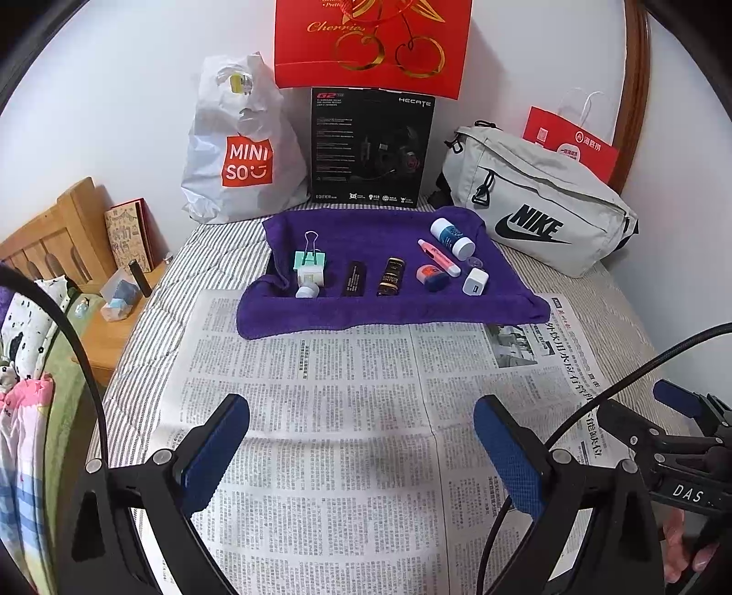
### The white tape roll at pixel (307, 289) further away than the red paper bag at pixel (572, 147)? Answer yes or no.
No

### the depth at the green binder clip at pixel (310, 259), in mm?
367 mm

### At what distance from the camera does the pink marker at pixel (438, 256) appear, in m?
0.40 m

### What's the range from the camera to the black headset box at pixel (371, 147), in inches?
17 in

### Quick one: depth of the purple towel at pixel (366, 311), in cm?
30 cm

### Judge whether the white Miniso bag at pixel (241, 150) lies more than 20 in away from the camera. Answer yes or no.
No

